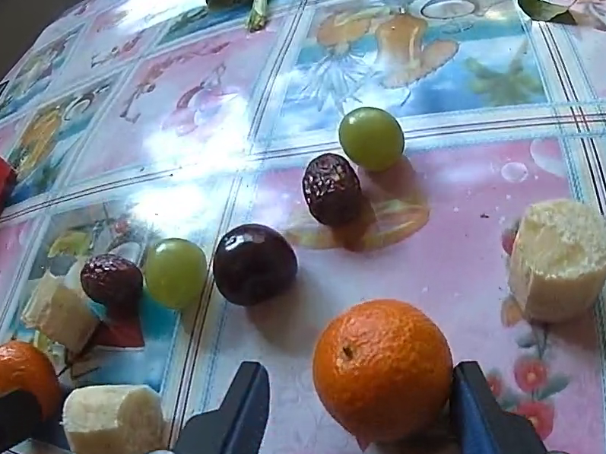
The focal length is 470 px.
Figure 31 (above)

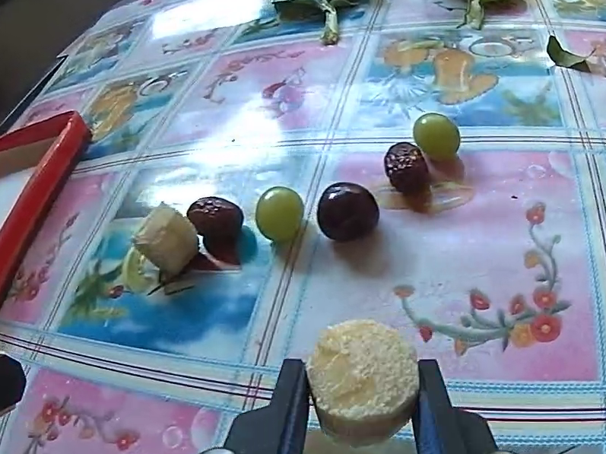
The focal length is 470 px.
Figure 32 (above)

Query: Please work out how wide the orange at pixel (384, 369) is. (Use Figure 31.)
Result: 3.2 cm
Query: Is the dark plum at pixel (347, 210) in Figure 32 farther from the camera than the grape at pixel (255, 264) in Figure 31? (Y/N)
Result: Y
